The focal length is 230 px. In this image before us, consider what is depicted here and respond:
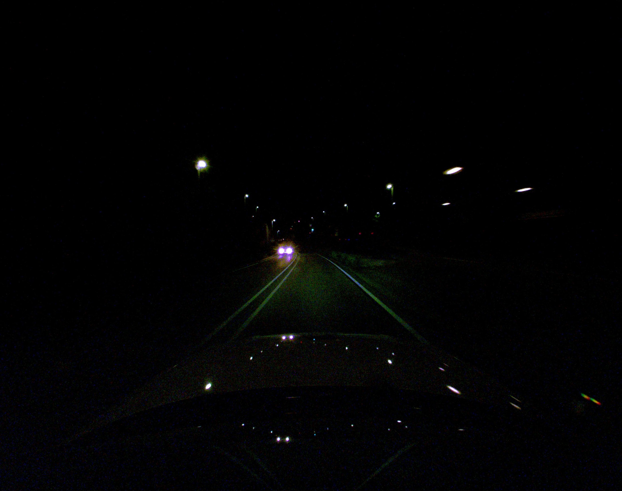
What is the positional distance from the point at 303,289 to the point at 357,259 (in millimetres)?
7923

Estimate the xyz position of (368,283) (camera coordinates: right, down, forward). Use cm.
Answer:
(204, 150, 887)

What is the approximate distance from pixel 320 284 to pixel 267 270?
630cm

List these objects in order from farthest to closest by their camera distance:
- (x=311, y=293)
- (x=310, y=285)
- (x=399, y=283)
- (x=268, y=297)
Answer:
(x=310, y=285) > (x=399, y=283) > (x=311, y=293) > (x=268, y=297)

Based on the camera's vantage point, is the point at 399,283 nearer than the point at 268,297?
No

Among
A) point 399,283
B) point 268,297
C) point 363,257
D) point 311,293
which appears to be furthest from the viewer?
point 363,257

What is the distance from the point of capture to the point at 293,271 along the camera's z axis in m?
13.4

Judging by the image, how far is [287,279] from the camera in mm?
10535

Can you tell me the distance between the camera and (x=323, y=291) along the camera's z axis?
301 inches

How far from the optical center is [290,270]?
1436cm

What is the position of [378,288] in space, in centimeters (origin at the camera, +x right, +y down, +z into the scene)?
(208, 142, 764)

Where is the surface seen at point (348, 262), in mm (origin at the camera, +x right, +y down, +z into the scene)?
(2398, 1310, 16988)

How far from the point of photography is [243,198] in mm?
49178

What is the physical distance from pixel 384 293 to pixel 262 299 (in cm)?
361

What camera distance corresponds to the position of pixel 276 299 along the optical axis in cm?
662

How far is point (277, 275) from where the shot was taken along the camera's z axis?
11.8 metres

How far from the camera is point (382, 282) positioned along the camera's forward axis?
8173 mm

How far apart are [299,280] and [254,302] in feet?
12.7

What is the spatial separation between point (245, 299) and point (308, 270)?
7499 mm

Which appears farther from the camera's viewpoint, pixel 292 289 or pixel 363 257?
pixel 363 257

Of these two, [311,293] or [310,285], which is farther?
[310,285]

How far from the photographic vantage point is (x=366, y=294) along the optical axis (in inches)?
277

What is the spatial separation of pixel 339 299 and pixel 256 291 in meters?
2.96
